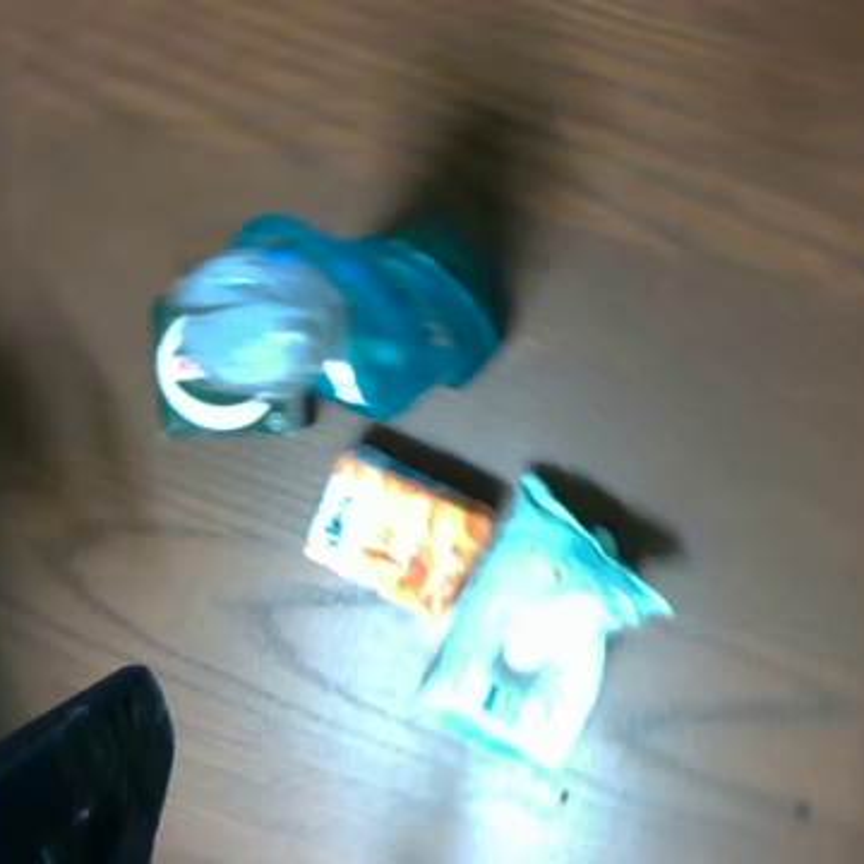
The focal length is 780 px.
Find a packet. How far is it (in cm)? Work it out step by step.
Pixel: (553, 598)
Endpoints: (470, 586), (601, 679)
Span in pixels = sqrt((601 - 470)^2 + (679 - 586)^2) = 161 px
Actual span ≈ 7.3 cm
Depth = focal length * actual span / span in pixels = 780 * 7.3 / 161 = 35.4 cm
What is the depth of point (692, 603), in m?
0.363
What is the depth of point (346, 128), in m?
0.344
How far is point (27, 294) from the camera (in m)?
0.374
